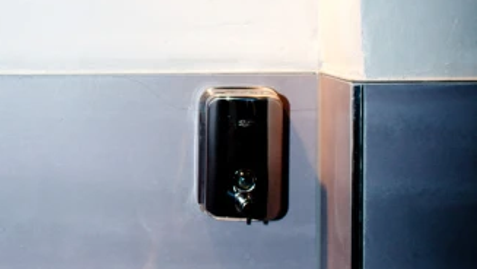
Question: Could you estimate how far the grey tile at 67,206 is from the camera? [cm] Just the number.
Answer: 140.9

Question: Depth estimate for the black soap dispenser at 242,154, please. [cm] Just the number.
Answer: 135.5

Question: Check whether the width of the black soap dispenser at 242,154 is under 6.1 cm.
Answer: No.

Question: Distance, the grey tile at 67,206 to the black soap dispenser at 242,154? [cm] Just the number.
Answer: 23.8

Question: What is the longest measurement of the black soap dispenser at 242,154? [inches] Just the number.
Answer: 6.5

